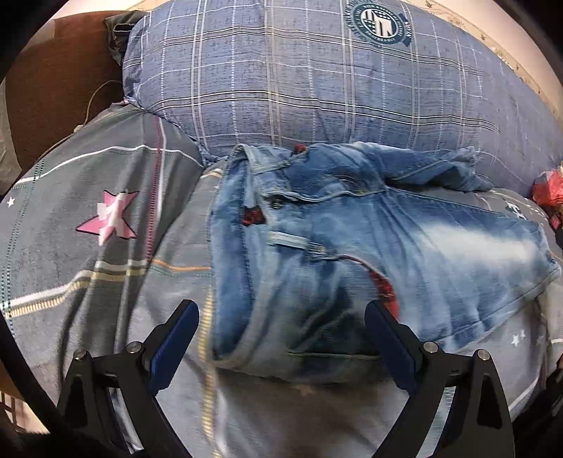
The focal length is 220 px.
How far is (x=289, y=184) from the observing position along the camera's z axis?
0.27 metres

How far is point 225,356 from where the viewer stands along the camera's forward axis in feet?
0.44

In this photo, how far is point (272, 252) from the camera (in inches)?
6.75

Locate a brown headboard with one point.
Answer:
(52, 88)

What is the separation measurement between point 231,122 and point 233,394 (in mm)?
399

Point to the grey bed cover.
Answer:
[88, 246]

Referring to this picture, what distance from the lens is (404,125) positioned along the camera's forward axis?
0.33 metres

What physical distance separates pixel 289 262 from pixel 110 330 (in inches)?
6.85

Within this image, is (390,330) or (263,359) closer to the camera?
(390,330)

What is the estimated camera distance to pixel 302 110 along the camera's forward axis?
1.090 feet

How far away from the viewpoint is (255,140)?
365 millimetres

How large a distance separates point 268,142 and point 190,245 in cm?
24.1

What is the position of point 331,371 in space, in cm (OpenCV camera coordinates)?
(3.6, 9.2, 13.0)

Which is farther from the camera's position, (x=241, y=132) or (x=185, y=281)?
(x=241, y=132)

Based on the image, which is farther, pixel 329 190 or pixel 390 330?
pixel 329 190

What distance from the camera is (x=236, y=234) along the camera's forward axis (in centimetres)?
20.7

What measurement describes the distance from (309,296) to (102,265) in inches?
7.52

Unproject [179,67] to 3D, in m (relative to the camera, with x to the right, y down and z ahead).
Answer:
(-0.193, -0.334, 0.282)

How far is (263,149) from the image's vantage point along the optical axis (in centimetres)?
32.5
